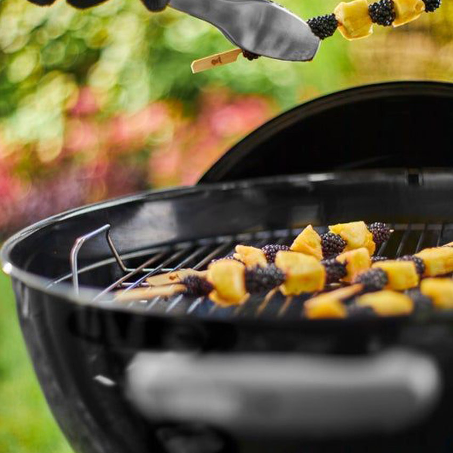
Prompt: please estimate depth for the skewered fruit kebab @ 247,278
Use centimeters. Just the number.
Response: 89.2

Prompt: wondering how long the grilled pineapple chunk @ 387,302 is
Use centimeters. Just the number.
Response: 3.6

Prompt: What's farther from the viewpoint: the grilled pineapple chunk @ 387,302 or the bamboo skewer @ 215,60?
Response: bamboo skewer

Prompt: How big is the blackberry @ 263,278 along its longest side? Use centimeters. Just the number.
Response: 2.8

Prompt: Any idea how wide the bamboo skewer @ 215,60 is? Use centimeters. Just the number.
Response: 0.9

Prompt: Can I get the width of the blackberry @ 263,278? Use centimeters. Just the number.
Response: 1.8

